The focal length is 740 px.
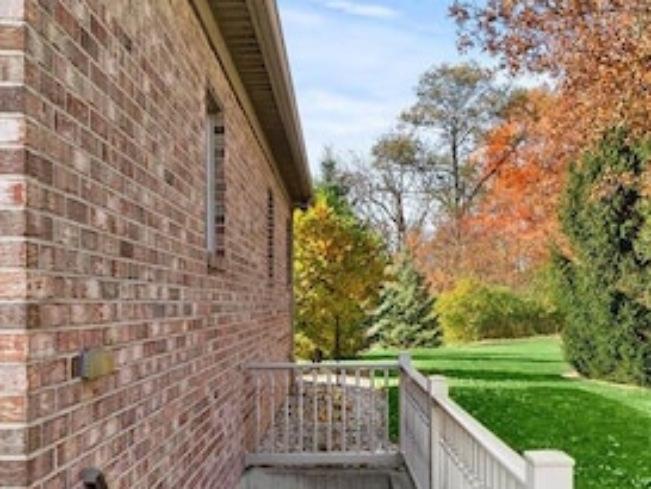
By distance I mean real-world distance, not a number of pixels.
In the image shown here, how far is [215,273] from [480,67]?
99.5 ft

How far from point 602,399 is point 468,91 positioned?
78.0ft

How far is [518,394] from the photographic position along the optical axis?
1332 centimetres

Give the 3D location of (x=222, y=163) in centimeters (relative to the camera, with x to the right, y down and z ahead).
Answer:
(-83, -63, 607)

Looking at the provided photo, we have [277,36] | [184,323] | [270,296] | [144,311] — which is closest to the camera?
[144,311]

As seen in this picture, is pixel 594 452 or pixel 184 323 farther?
pixel 594 452

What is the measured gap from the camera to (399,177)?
35.5 m

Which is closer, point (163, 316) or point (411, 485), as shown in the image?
point (163, 316)

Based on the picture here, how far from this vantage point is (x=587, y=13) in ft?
33.3

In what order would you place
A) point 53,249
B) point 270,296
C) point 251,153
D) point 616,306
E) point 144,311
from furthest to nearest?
point 616,306
point 270,296
point 251,153
point 144,311
point 53,249

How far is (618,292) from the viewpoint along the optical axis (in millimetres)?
15047

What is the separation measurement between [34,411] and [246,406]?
4.91 metres

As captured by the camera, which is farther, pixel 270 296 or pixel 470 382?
pixel 470 382

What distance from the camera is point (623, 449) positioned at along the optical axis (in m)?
8.58

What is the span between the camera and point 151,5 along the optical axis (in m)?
3.66

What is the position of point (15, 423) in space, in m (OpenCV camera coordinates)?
(-0.85, 0.50, 2.01)

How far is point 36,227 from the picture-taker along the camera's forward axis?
2.13 m

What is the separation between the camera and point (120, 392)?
2898 mm

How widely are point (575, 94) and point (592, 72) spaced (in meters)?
0.66

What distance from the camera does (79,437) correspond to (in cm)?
242

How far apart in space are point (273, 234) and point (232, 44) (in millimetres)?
4902

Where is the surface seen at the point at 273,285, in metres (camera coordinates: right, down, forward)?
(-0.74, 0.60, 10.42)

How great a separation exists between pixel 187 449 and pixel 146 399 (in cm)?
95
